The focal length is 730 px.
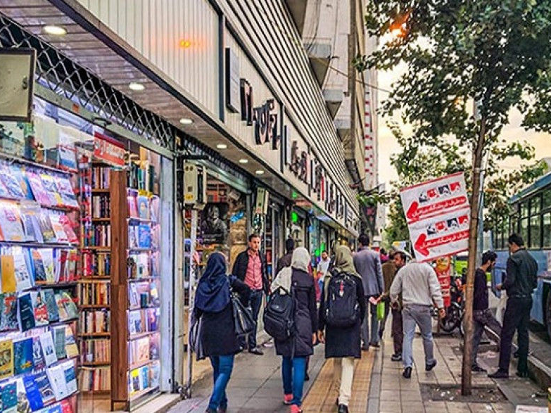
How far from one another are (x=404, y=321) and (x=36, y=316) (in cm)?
631

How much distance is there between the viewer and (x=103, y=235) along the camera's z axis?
24.5 ft

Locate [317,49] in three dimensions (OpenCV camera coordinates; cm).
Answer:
(121, -451, 2102)

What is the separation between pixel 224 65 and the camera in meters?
9.04

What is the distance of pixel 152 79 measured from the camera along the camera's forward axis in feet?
20.1

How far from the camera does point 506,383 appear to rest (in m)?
9.80

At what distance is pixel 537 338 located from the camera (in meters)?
16.1

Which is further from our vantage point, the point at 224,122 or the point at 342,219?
the point at 342,219

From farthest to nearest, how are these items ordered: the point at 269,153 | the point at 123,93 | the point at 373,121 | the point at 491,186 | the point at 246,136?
the point at 373,121
the point at 491,186
the point at 269,153
the point at 246,136
the point at 123,93

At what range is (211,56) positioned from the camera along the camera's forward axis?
8.59 meters

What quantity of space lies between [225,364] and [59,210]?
104 inches

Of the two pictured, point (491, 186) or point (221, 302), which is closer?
point (221, 302)

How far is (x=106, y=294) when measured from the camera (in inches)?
296

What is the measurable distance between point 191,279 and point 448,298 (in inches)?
304

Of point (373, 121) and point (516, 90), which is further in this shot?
point (373, 121)

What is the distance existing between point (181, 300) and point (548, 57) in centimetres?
509

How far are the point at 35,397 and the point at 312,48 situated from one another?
17095 mm

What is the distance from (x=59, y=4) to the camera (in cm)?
411

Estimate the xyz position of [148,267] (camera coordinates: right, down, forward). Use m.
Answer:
(-1.40, 0.67, 8.04)

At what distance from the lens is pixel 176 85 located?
6.71 meters

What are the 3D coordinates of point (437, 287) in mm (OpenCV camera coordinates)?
(2237, 1119, 10137)

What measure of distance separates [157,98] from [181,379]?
3.40 metres

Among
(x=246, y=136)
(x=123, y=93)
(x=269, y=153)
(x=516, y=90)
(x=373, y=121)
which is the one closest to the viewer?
(x=123, y=93)
